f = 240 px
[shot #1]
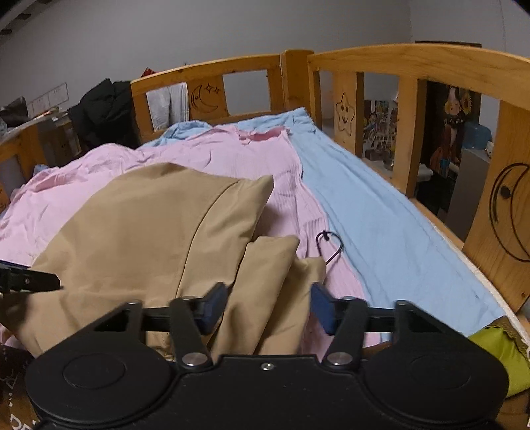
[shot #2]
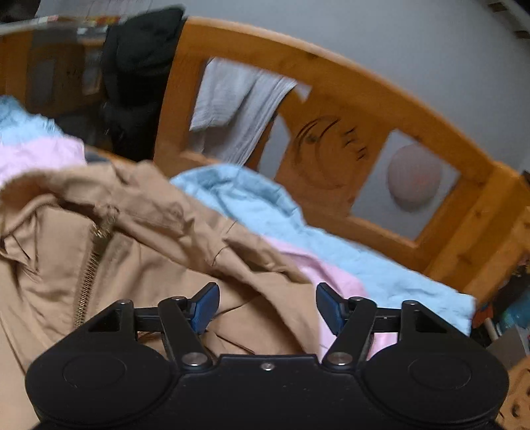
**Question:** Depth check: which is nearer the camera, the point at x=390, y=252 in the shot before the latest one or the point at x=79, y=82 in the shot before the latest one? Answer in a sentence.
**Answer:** Of the two, the point at x=390, y=252 in the shot before the latest one and the point at x=79, y=82 in the shot before the latest one, the one nearest the camera is the point at x=390, y=252 in the shot before the latest one.

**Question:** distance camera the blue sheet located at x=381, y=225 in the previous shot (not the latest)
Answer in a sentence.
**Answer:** From where the picture was taken, the blue sheet located at x=381, y=225 in the previous shot (not the latest) is about 291 millimeters away.

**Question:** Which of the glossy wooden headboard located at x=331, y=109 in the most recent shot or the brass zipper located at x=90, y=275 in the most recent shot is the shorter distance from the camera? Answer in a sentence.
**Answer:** Of the glossy wooden headboard located at x=331, y=109 in the most recent shot and the brass zipper located at x=90, y=275 in the most recent shot, nearest the camera position is the brass zipper.

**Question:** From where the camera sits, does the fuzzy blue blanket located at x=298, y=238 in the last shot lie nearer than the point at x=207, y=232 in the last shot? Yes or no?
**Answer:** No.

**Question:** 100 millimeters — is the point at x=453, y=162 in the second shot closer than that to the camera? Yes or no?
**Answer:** No.

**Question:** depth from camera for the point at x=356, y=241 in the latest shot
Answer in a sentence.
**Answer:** Looking through the camera, the point at x=356, y=241 in the latest shot is about 356 millimeters away.

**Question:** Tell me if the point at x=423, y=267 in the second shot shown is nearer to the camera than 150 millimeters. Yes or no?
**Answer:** No.

